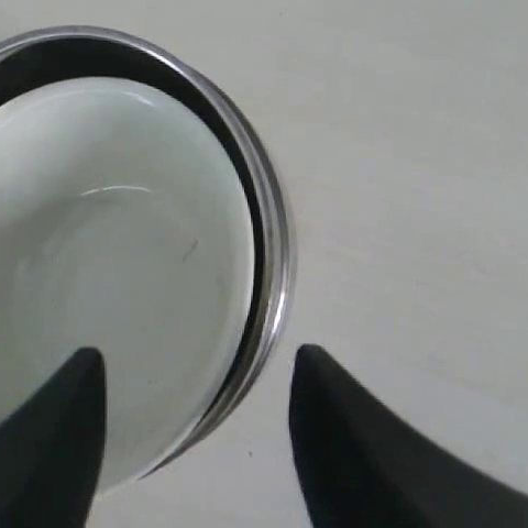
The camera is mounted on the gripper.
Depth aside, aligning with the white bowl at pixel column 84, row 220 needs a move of 4.6 cm left and 0.2 cm up.
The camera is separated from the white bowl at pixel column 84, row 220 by 22.4 cm.
